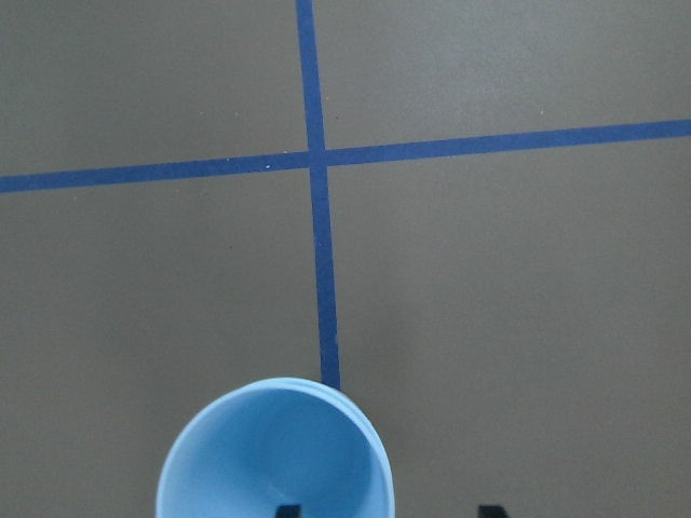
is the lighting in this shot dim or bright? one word Dim
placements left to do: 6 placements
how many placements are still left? There are 6 placements left to do.
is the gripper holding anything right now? No, the gripper doesn't appear to be holding anything.
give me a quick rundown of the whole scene A light blue, round, open container like a cup or bowl sits at the bottom of the view, partly cut off by the frame. The surface is a plain grey-brown with two dark blue lines crossing on it. Two small dark tips, probably the gripper's, poke in at the bottom edge, and the rest of the surface is clear.
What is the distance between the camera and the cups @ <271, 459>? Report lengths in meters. 0.258 m
